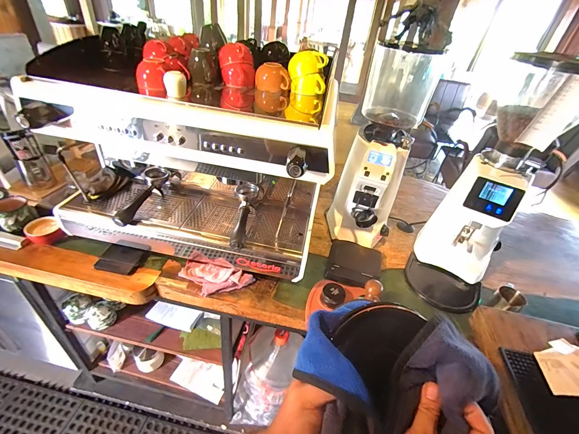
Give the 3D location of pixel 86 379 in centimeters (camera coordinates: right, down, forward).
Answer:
(-95.8, 76.6, 130.8)

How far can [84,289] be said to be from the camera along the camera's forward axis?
0.77 meters

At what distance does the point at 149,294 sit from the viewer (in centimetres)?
76.4

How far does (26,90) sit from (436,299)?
130.5cm

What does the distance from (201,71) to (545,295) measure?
4.009 ft

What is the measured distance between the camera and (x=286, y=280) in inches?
31.92

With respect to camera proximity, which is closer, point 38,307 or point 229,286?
point 229,286

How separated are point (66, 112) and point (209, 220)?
41.3 cm

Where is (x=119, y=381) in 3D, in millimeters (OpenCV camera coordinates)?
(-779, 751, 1267)

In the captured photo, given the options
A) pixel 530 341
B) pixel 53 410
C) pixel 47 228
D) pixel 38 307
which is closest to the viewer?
pixel 530 341

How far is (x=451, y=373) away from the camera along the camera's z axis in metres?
0.31

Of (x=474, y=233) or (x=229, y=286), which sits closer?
(x=229, y=286)

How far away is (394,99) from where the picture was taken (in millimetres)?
1618

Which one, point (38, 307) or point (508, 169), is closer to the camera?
point (508, 169)

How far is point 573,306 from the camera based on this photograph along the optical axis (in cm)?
87.2

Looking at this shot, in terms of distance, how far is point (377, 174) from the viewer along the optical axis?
2.502 ft

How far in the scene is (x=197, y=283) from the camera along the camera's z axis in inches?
29.70

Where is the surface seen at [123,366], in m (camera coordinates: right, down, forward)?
(-0.748, 0.675, 1.252)

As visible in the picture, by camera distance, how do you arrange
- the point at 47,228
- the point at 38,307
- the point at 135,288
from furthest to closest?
the point at 38,307, the point at 47,228, the point at 135,288

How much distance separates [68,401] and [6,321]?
461 millimetres

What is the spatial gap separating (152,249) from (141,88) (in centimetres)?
44.0

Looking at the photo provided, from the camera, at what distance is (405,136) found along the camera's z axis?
2.814 ft

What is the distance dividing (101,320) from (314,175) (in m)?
0.98
